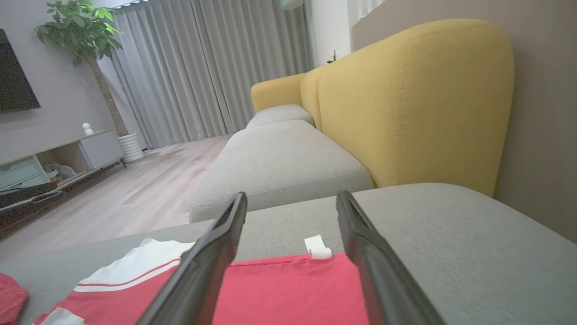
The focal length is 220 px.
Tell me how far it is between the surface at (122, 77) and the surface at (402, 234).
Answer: Roughly 4.35 m.
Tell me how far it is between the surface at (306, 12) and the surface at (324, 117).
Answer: Roughly 2.47 m.
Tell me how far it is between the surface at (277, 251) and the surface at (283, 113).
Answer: Roughly 1.91 m.
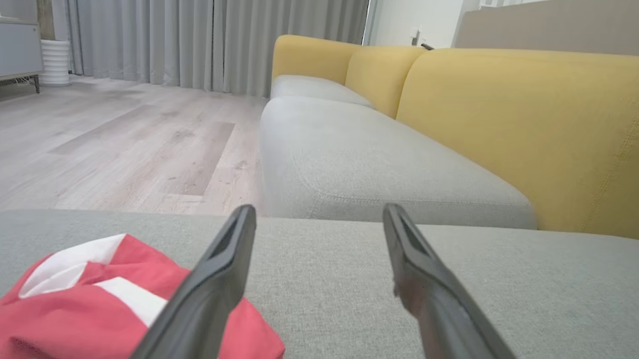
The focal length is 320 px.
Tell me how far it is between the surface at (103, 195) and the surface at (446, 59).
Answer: Roughly 1.41 m.
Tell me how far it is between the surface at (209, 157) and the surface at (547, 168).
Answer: Roughly 1.39 m.
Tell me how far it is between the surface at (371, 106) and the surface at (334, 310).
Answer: Roughly 1.71 m.
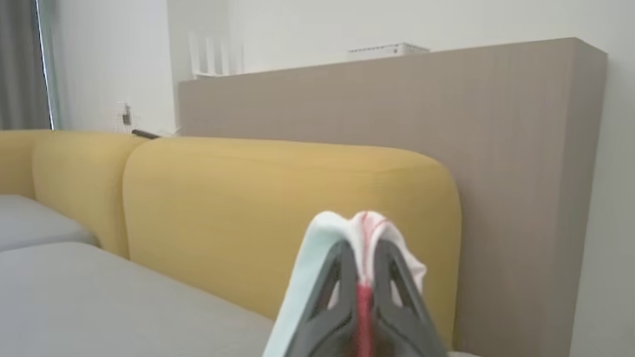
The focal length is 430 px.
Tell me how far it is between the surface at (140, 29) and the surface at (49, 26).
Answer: Roughly 1.38 m.
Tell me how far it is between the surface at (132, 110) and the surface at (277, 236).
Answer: Roughly 1.54 m.
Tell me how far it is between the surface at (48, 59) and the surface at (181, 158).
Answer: Roughly 2.40 m.
